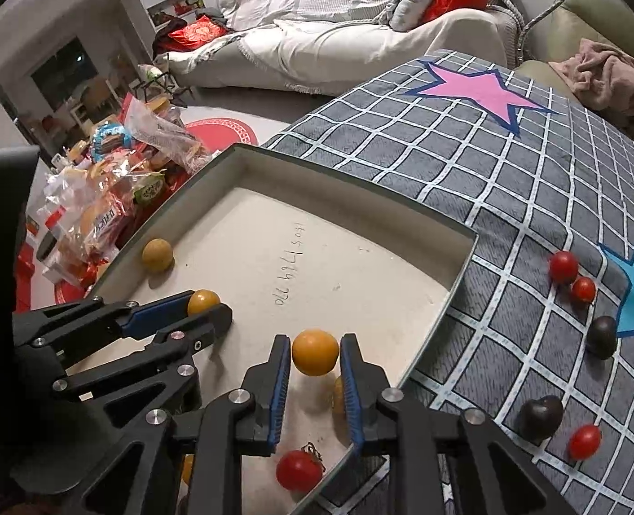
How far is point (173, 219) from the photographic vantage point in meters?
0.208

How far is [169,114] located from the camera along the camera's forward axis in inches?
22.90

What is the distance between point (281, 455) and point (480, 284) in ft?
0.495

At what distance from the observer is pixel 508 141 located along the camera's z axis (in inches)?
8.49

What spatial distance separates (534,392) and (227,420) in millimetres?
157

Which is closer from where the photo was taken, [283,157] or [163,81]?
[283,157]

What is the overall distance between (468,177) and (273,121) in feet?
4.708

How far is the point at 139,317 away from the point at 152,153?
70.0 cm

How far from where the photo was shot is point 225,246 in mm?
200

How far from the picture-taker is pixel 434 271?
0.156m

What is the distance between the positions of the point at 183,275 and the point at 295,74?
1273mm

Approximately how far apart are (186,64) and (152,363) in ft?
7.812

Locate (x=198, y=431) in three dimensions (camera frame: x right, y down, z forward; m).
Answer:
(-0.034, 0.049, 0.062)

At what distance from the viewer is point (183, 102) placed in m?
2.135

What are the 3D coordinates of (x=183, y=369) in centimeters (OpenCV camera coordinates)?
(-5.1, 4.2, 9.1)

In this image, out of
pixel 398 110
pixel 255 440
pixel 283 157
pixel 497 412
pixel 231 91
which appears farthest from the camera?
pixel 231 91

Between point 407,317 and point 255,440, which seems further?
point 407,317

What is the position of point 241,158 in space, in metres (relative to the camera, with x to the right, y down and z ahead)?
(-0.066, -0.088, 0.228)

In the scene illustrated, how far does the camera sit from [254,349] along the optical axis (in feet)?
0.498

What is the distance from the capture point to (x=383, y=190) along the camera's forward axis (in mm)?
161

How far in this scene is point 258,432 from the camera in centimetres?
6.5

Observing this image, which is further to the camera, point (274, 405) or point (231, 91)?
point (231, 91)

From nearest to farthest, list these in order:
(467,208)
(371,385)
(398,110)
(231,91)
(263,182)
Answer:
1. (371,385)
2. (467,208)
3. (263,182)
4. (398,110)
5. (231,91)
